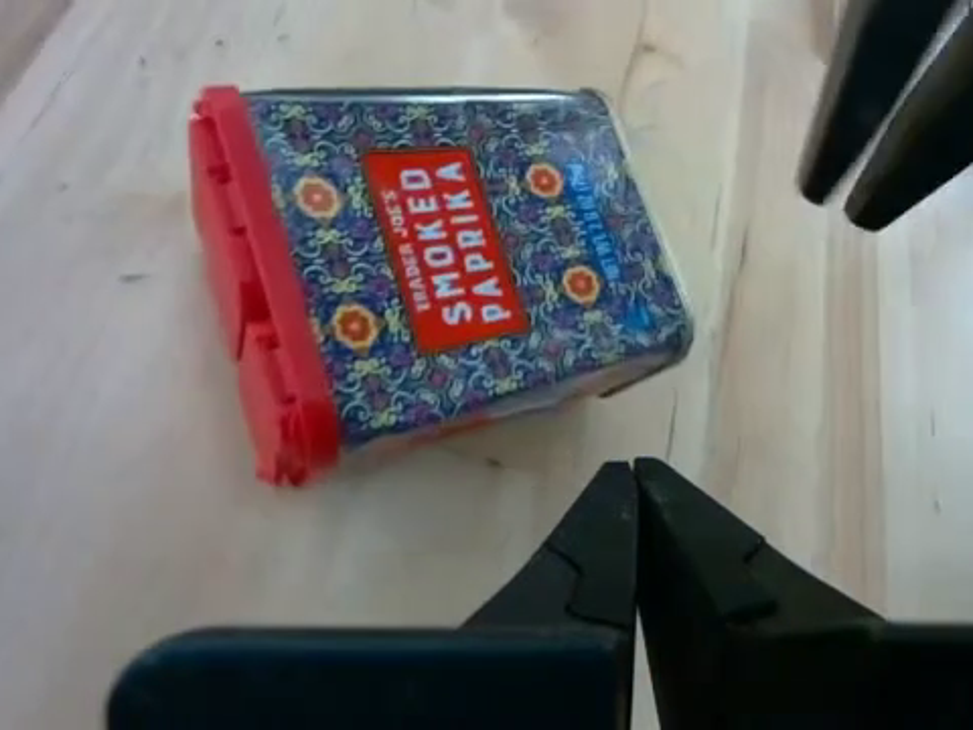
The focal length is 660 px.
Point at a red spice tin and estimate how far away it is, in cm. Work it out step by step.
Position in the image: (448, 290)
Endpoints: (397, 91), (480, 420)
Size in pixels = √((480 - 397)² + (420 - 91)²) = 339 px
Physical size ≈ 6.0 cm
Depth = focal length × physical size / size in pixels = 660 × 6.0 / 339 = 11.7 cm
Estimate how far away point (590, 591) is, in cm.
6.4
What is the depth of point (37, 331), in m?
0.12
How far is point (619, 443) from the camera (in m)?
0.17
